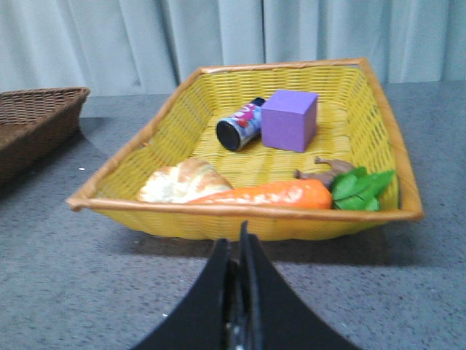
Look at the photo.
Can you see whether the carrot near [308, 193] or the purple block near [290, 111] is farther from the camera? I'd go with the purple block.
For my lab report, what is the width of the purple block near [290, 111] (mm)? Close to 78 millimeters.
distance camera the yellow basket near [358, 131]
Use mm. Depth: 457 millimeters.
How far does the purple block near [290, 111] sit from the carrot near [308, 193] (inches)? Around 7.0 inches.
